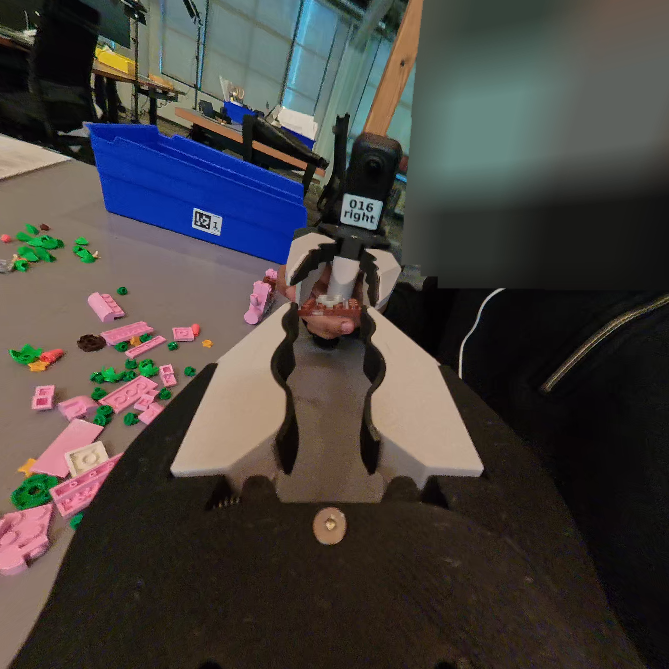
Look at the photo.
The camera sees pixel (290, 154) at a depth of 58.9 inches.
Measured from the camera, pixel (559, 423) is 7.9 inches away.
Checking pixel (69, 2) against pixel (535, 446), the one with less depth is pixel (535, 446).
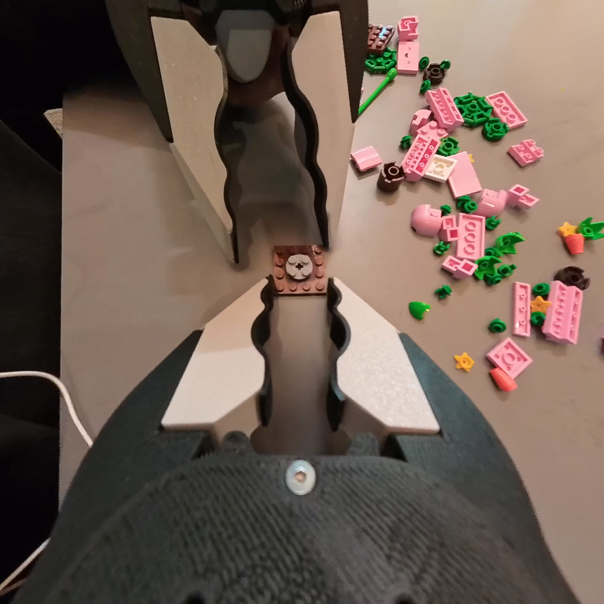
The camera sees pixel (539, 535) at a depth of 1.8 inches.
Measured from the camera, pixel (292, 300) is 6.1 inches away.
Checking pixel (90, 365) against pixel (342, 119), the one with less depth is pixel (342, 119).
